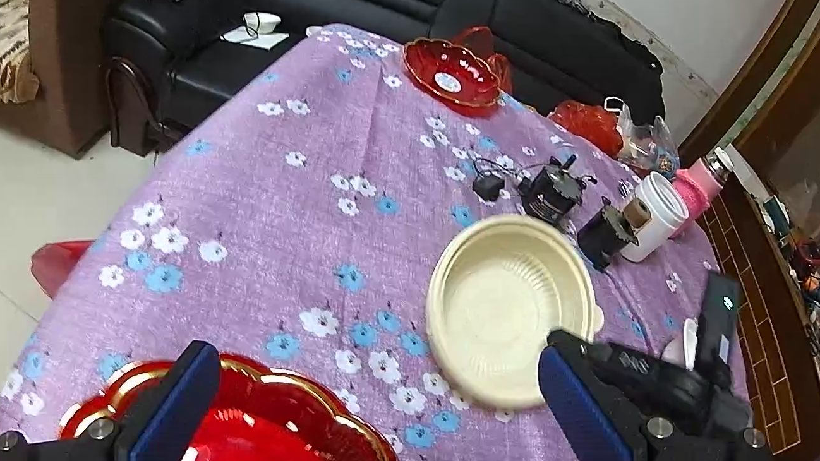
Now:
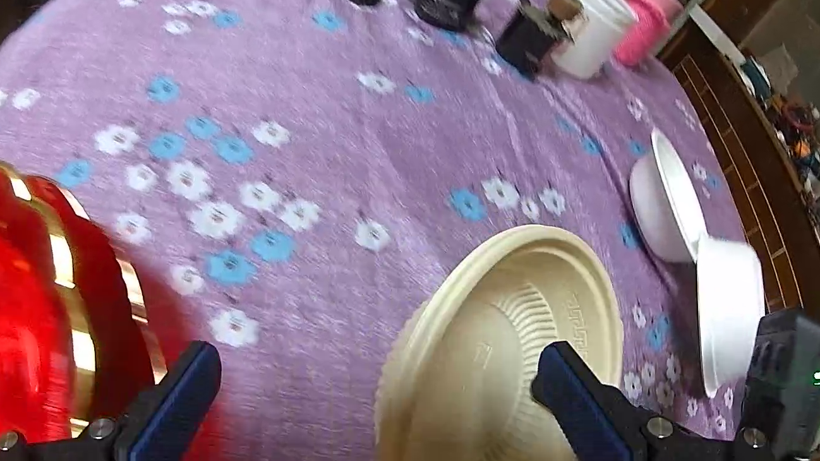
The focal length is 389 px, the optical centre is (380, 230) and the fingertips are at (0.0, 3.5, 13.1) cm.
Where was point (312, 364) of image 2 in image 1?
out of view
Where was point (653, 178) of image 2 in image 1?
[679, 350]
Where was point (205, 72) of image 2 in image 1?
[382, 266]
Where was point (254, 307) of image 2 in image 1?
out of view
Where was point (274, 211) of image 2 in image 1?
[445, 395]
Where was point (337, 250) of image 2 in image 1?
[484, 423]
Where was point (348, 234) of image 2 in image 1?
[490, 413]
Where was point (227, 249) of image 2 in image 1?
[417, 422]
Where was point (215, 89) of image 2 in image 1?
[393, 284]
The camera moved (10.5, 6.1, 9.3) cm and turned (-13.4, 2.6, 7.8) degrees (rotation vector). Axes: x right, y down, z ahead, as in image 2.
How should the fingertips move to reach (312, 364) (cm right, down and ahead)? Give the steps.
Match in image 1: out of view, so can't triangulate
Depth ≈ 17.1 cm
Right of the camera ≈ -3.2 cm
Down from the camera ≈ 6.2 cm
Offset = (right, down, depth) − fingertips = (-3.2, 6.2, 17.1) − (0.0, 3.5, 13.1) = (-3.2, 2.7, 4.0) cm
Between the fingers? no
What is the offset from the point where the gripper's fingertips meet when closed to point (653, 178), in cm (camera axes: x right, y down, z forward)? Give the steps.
Match in image 1: (679, 350)
Lens distortion: too large to triangulate
Depth ≈ 24.9 cm
Right of the camera ≈ 21.5 cm
Down from the camera ≈ -4.1 cm
Offset = (right, down, depth) − fingertips = (21.5, -4.1, 24.9) − (0.0, 3.5, 13.1) = (21.5, -7.6, 11.8) cm
Between the fingers? no
